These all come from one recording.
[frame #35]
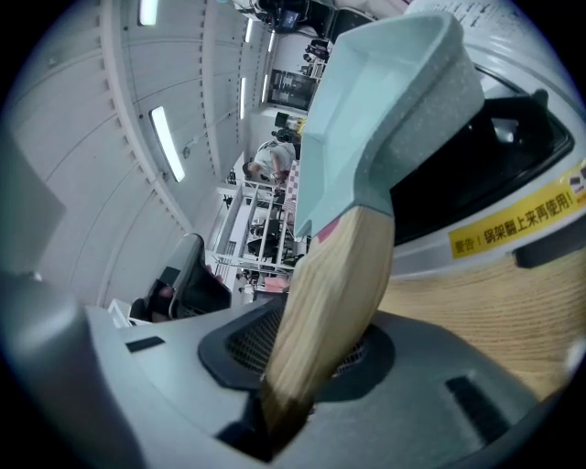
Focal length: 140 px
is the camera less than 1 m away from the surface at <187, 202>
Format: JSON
{"value": false}
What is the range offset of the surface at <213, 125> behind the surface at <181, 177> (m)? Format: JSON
{"value_m": 0.69}
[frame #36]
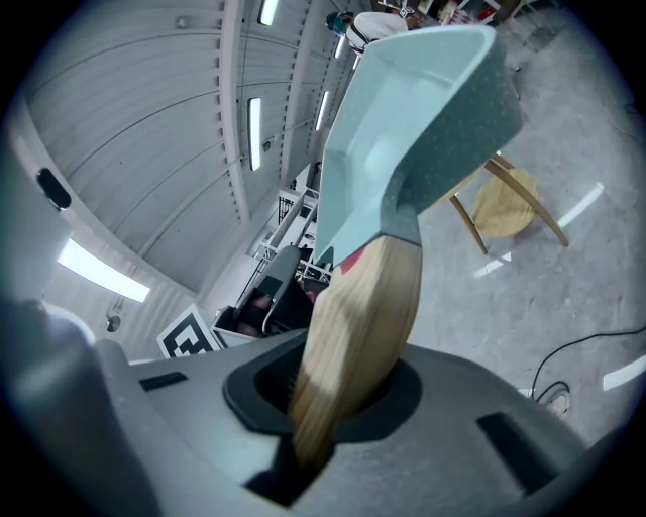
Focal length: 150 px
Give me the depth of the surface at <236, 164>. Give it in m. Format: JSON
{"value_m": 2.07}
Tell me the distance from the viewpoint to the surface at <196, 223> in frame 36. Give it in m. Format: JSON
{"value_m": 2.02}
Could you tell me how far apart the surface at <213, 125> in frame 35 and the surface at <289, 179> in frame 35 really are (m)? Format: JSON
{"value_m": 2.63}
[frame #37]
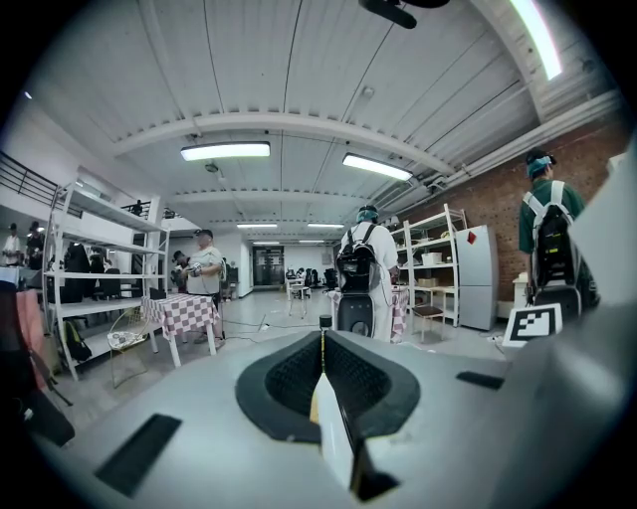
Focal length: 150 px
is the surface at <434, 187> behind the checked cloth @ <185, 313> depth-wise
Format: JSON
{"value": true}
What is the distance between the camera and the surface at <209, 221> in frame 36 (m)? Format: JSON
{"value_m": 2.33}
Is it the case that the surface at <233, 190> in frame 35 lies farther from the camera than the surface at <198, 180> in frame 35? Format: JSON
{"value": true}
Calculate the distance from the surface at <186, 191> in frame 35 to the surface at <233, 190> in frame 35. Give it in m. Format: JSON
{"value_m": 1.31}
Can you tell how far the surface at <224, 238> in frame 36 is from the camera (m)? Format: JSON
{"value_m": 3.01}
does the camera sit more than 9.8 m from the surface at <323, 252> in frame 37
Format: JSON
{"value": false}
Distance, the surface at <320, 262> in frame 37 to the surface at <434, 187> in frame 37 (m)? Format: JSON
{"value_m": 4.04}
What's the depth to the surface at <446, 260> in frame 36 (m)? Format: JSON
{"value_m": 1.05}
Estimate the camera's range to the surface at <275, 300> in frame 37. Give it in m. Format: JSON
{"value_m": 4.76}
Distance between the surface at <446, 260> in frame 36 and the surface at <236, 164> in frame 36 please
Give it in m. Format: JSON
{"value_m": 3.05}
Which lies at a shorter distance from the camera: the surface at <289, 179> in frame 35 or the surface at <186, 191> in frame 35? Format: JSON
{"value": "surface at <289, 179> in frame 35"}
